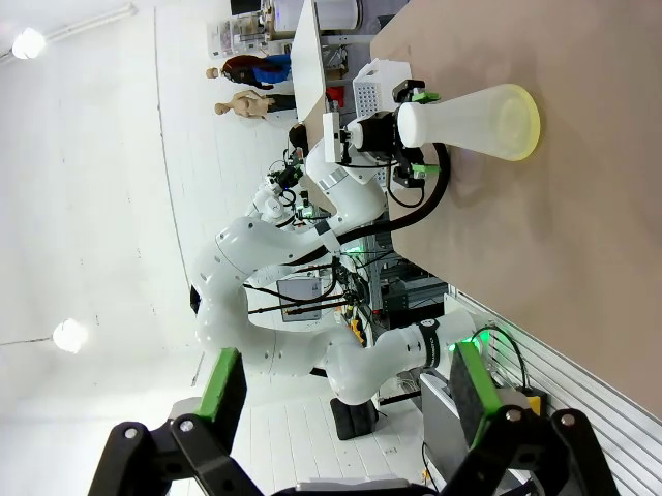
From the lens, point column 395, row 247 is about 1.0 m away.
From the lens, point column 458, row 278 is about 0.7 m away.
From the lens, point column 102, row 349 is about 4.2 m away.
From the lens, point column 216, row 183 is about 4.3 m away.
